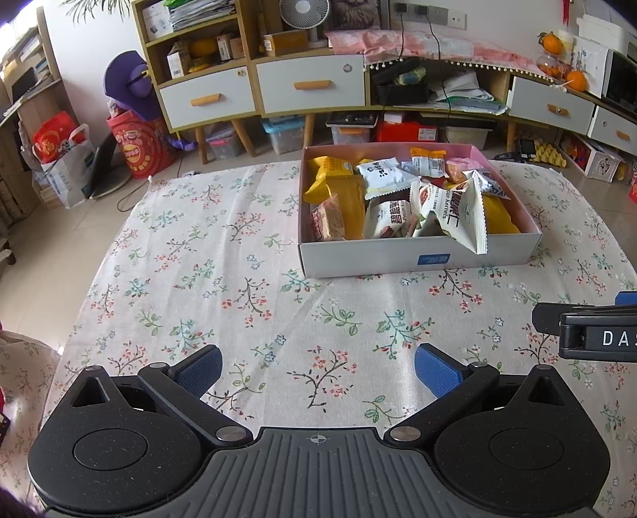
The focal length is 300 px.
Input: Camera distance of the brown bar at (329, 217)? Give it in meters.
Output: Close to 0.272 meters.
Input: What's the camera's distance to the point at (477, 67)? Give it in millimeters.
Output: 747 millimeters, roughly.
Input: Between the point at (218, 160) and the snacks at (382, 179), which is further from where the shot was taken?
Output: The point at (218, 160), by depth.
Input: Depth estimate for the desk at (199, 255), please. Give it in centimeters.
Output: It's roughly 33.5 centimeters from the lens.
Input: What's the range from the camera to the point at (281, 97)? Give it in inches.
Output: Close to 35.5 inches.
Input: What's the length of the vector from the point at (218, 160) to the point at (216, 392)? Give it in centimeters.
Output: It comes to 114.9 centimeters.
